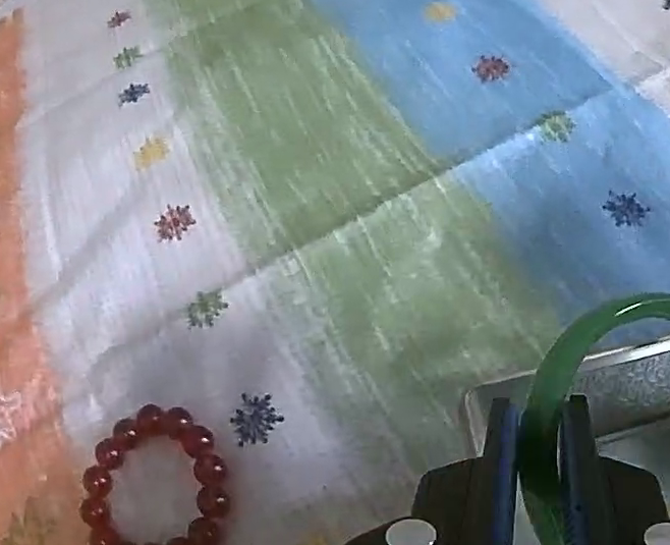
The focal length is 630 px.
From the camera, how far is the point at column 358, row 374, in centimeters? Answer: 25.4 centimeters
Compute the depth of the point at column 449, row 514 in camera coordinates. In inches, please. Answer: 3.5 inches
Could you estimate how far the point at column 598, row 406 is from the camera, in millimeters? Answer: 189 millimeters
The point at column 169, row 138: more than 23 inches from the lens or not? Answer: no
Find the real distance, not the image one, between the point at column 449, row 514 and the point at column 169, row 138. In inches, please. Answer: 12.3 inches
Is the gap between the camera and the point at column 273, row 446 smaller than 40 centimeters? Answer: yes
